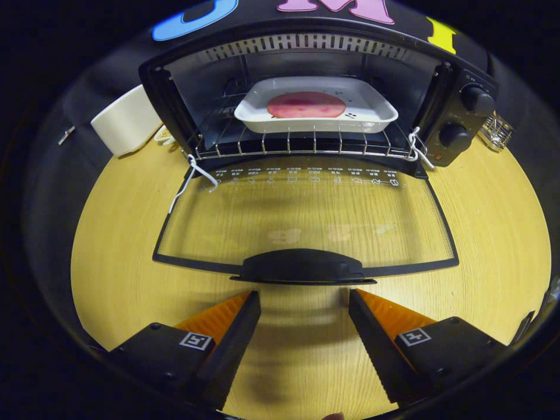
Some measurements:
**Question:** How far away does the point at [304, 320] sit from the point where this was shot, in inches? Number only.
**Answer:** 5.6

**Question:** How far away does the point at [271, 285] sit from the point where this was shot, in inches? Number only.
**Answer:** 6.4

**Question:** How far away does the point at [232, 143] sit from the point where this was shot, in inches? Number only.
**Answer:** 7.7

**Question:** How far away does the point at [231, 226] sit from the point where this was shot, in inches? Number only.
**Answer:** 7.7

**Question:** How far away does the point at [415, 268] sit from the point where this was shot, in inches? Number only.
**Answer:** 5.7

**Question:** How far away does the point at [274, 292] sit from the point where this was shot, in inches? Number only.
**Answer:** 6.3

